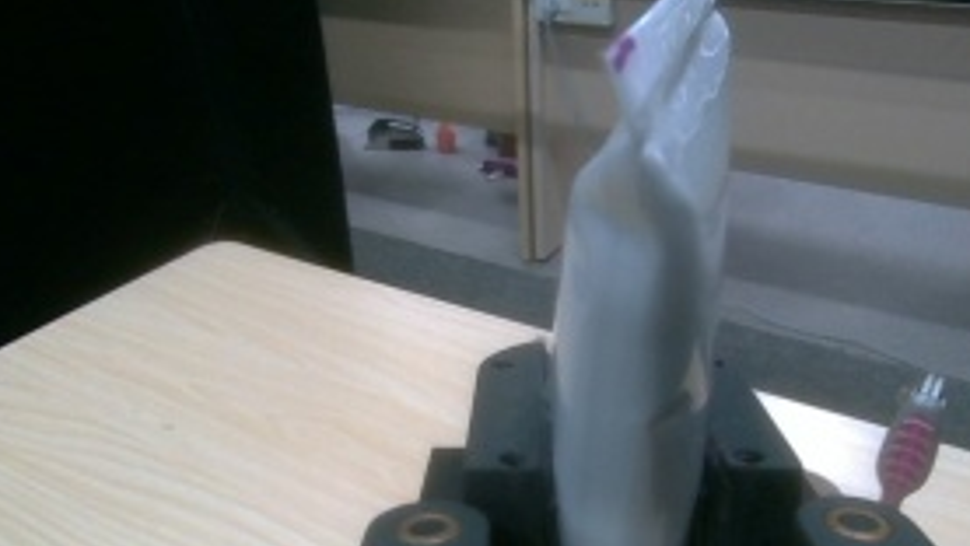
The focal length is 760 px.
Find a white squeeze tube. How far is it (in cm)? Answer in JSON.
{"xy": [642, 243], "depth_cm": 6.7}
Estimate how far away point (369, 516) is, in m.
0.41
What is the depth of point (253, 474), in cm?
44.0
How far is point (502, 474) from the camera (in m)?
0.08
